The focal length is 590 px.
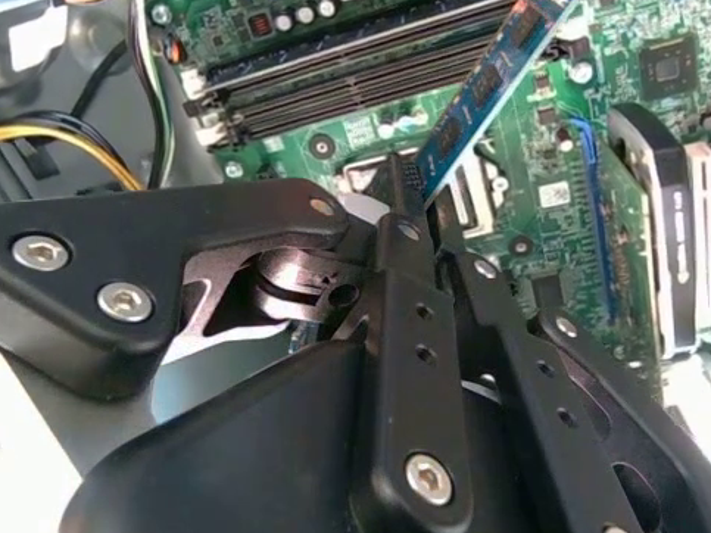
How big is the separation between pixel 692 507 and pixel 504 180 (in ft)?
0.61

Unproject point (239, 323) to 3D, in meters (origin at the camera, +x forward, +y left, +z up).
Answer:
(0.110, 0.022, -0.010)

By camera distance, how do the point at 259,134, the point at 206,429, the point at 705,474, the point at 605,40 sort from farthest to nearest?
the point at 259,134, the point at 605,40, the point at 705,474, the point at 206,429

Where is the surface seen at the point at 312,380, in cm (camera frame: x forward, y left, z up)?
(8.3, 0.6, -1.6)

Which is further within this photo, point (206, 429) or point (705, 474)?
point (705, 474)

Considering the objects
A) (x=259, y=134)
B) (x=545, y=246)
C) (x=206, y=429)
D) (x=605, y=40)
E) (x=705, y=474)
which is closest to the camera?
(x=206, y=429)

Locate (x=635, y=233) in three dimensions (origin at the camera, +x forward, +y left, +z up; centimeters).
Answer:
(20.2, -9.8, 1.2)

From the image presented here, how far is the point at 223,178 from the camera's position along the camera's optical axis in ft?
0.94

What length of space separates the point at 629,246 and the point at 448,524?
0.18 meters

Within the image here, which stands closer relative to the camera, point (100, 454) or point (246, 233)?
point (100, 454)

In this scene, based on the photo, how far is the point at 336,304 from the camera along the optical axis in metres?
0.12

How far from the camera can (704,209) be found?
24.6 cm

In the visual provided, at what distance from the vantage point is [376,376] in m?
0.08

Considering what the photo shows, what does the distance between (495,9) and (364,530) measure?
0.20m

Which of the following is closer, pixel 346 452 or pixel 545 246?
pixel 346 452

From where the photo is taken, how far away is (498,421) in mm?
91

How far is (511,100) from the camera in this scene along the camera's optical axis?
9.47 inches

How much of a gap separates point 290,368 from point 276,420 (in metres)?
0.01

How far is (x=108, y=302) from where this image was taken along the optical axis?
0.240ft

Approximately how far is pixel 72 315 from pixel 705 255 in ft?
0.88

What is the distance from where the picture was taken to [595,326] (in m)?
0.30

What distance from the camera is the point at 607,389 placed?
0.11m

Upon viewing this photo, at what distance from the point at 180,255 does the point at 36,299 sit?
2.2 cm
